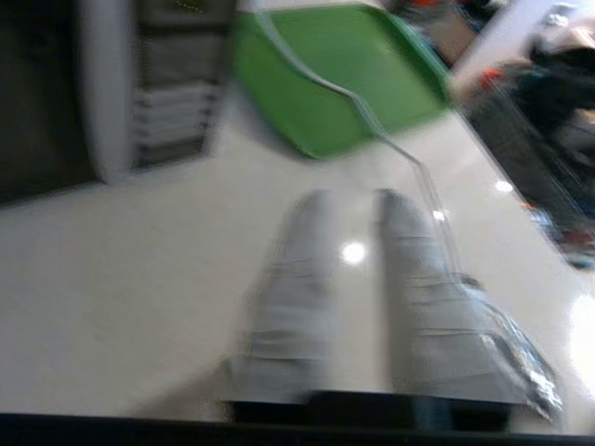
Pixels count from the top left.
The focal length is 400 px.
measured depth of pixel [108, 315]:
0.39 metres
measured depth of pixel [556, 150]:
0.92 metres
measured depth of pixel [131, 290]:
0.41 metres
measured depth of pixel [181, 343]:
0.40 metres
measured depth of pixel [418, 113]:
0.66 metres
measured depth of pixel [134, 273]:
0.42 metres
